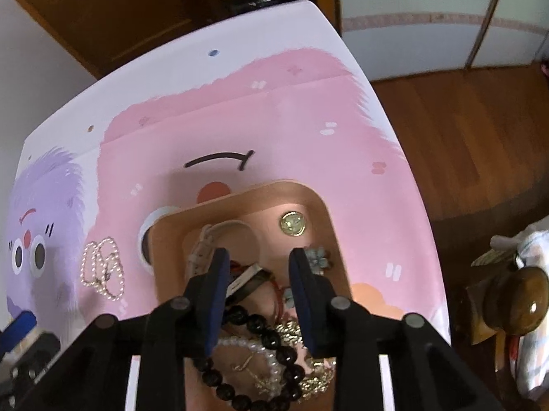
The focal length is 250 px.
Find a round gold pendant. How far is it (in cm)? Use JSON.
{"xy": [292, 224], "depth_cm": 19.5}
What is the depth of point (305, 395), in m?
0.139
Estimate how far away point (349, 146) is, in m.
0.207
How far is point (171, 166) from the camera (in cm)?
24.7
